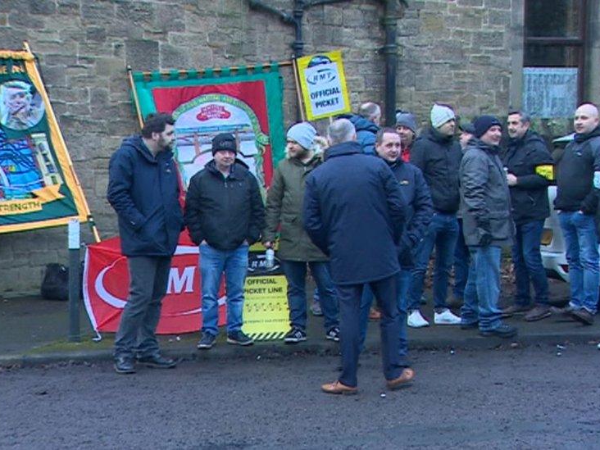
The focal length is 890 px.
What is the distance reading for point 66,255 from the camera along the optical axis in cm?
1043

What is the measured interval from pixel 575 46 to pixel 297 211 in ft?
25.6

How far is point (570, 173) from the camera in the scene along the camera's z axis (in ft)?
26.8

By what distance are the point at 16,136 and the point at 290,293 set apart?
13.0 feet

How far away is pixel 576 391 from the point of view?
6377 mm

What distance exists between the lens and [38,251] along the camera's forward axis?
1028 centimetres

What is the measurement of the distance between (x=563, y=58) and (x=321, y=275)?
304 inches

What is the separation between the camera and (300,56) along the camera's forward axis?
11465 mm

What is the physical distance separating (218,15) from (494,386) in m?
6.34

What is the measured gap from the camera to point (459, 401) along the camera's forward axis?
6.21 metres

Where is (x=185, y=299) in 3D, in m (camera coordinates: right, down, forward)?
(-1.04, 0.68, 8.20)

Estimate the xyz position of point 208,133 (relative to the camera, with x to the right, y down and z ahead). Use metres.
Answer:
(-1.12, -1.13, 11.04)

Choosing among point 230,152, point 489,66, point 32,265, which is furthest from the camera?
point 489,66

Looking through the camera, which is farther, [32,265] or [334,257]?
[32,265]

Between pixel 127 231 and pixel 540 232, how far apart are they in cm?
388

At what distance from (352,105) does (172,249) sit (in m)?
5.51

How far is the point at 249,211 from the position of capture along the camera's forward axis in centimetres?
759

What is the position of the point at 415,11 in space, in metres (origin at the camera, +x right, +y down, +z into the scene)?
(1.60, -2.93, 12.21)

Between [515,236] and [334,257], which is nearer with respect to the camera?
[334,257]

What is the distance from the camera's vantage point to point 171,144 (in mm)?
7230

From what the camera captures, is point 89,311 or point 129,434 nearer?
point 129,434

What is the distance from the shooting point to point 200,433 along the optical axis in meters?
5.64

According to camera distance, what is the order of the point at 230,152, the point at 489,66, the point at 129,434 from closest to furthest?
1. the point at 129,434
2. the point at 230,152
3. the point at 489,66
